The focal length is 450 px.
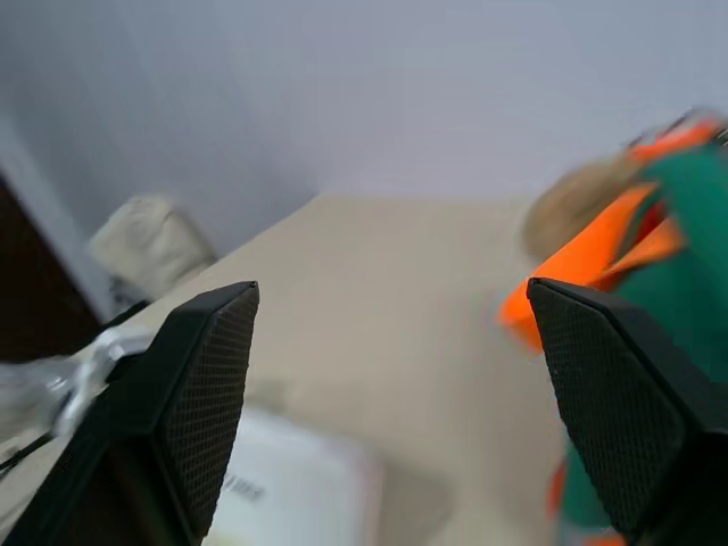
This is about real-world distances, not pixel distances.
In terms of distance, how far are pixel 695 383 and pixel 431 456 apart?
0.913 ft

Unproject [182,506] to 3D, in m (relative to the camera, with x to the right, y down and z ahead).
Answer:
(-0.025, 0.033, 0.063)

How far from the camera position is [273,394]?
430mm

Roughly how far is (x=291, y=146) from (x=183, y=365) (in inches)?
33.16

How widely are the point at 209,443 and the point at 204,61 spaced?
952 millimetres

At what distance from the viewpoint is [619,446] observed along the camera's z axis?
0.228 ft

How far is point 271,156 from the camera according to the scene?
90.0 centimetres

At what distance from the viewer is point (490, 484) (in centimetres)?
28.2

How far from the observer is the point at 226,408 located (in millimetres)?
81

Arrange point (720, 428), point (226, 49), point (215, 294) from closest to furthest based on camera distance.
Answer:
1. point (720, 428)
2. point (215, 294)
3. point (226, 49)

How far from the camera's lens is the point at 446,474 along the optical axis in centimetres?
29.8

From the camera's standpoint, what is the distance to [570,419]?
0.279 feet

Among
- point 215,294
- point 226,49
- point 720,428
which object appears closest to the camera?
point 720,428

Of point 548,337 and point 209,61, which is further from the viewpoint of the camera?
point 209,61

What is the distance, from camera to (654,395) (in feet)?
0.202

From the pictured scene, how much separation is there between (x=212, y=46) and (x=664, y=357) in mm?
946

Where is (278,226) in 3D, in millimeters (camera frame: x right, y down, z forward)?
(-156, -89, 880)

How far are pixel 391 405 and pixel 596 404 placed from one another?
1.015 ft

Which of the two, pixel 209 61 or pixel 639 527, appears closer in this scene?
pixel 639 527

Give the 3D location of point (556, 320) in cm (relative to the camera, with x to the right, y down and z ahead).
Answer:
(4.1, 1.0, 9.2)

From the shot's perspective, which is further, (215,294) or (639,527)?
(215,294)

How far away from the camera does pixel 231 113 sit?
35.44 inches
